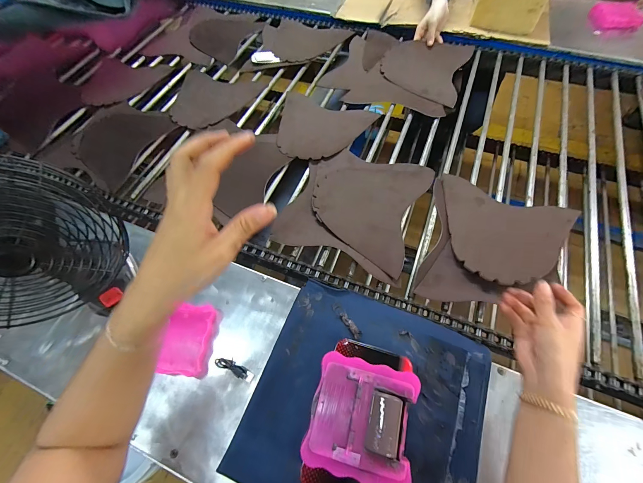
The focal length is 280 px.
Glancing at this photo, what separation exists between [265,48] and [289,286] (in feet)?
2.547

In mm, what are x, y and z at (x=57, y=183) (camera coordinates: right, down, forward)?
(-329, -72, 354)

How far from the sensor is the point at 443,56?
30.59 inches

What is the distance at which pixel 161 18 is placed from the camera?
99.6cm

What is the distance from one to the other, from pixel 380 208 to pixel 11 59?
1.099 m

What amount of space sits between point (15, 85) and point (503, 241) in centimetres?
132.3

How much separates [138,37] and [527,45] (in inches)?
47.49

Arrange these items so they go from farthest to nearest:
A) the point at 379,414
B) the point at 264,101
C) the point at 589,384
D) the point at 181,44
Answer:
the point at 181,44 > the point at 264,101 > the point at 589,384 > the point at 379,414

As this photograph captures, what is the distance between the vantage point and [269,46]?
873mm

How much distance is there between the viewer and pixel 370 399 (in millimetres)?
298

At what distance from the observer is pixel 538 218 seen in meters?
0.556

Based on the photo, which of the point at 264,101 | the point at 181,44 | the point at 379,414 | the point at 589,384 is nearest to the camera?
the point at 379,414

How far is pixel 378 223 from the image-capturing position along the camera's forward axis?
0.561 metres

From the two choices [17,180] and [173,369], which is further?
[173,369]

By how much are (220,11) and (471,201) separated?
3.477ft

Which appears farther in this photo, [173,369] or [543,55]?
[543,55]

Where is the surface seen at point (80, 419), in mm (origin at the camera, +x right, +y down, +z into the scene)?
(-214, 157, 252)

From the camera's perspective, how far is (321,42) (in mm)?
869

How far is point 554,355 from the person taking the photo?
1.083 ft

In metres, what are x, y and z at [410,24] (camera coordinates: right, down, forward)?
(0.267, -0.651, 0.851)

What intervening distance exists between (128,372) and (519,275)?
55.6cm

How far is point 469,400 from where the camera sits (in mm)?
401

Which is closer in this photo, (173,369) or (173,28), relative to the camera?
(173,369)
